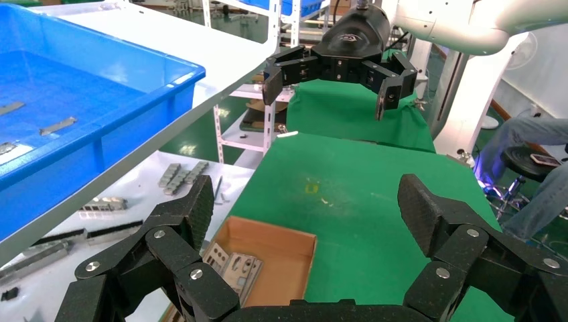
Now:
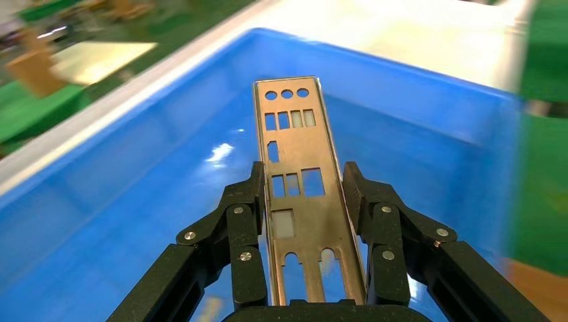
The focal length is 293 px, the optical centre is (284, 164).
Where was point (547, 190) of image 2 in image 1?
[324, 183]
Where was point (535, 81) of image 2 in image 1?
[352, 124]
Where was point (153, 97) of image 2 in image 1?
out of view
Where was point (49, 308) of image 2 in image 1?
out of view
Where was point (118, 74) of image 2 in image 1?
out of view
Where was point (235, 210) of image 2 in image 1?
on the gripper
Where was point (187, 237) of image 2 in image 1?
on the gripper
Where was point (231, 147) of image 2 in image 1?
out of view
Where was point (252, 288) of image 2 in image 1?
on the gripper
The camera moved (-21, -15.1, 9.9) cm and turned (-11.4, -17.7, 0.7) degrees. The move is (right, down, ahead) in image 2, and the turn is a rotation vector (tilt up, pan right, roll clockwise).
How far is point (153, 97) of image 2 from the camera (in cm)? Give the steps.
In image 1: out of view, so can't triangulate
Estimated depth ≈ 30.4 cm
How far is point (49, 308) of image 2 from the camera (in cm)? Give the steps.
In image 1: out of view, so can't triangulate
Estimated depth ≈ 22.9 cm
